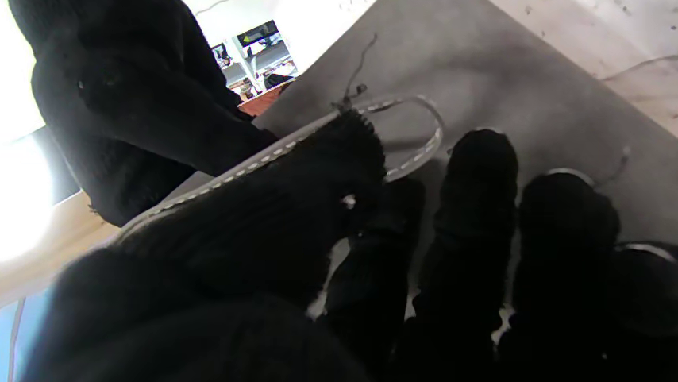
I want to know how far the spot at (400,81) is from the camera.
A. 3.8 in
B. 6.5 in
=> B. 6.5 in
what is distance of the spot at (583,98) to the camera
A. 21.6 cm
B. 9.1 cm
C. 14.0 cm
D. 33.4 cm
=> C. 14.0 cm
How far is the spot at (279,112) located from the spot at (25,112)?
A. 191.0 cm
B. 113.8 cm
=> B. 113.8 cm
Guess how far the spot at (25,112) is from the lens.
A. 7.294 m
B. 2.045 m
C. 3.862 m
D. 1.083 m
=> D. 1.083 m
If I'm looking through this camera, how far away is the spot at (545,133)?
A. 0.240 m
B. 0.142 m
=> B. 0.142 m
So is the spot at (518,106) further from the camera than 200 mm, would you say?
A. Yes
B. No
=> B. No
